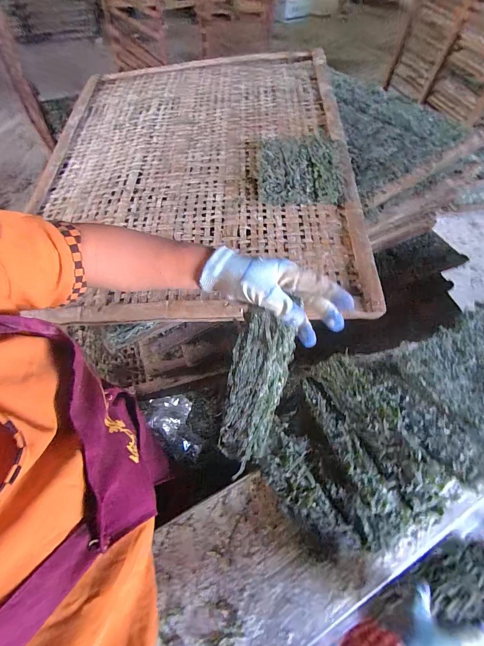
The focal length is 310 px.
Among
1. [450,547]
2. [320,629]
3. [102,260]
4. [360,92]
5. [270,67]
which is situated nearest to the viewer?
[102,260]

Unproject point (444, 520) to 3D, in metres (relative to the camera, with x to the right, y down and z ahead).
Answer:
(0.322, 0.316, 0.509)

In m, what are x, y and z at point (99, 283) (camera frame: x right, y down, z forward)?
(-0.186, -0.052, 0.387)

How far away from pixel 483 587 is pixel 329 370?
0.374 meters

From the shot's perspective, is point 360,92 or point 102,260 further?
point 360,92

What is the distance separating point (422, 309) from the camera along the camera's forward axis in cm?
97.2

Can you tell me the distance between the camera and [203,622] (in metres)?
0.419

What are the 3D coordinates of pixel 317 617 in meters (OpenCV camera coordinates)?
(0.103, 0.408, 0.433)

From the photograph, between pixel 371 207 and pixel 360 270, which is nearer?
pixel 360 270

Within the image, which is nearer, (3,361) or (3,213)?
(3,361)

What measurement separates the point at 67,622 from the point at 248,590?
0.351 metres

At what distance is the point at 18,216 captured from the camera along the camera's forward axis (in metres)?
0.313

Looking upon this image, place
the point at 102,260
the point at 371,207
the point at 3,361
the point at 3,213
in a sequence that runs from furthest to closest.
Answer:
the point at 371,207 > the point at 102,260 > the point at 3,213 > the point at 3,361

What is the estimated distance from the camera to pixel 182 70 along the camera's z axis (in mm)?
1012

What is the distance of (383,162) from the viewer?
83.9cm

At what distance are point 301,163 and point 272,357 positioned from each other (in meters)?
0.513

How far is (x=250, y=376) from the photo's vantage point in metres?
0.387

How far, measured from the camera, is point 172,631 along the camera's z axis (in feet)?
1.346

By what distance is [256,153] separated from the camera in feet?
2.428

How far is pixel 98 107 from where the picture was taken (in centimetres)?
96.2

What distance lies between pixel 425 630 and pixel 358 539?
0.119 meters

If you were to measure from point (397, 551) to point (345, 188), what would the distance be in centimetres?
65.8

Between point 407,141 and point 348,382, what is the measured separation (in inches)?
31.31
